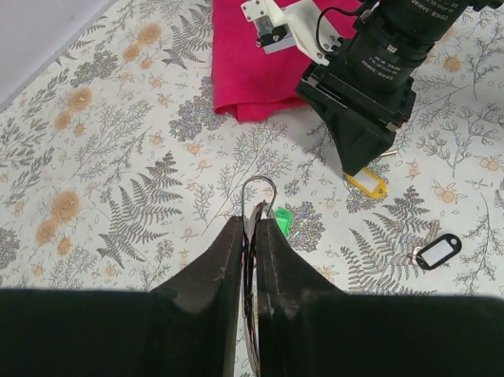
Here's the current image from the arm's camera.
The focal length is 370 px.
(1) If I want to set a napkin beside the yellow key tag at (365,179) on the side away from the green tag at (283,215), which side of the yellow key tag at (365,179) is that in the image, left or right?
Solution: right
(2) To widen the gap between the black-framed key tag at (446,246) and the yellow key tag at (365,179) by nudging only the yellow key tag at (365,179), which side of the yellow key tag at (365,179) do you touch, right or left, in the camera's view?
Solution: right
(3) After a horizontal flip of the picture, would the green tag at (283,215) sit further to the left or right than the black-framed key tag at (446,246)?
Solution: right
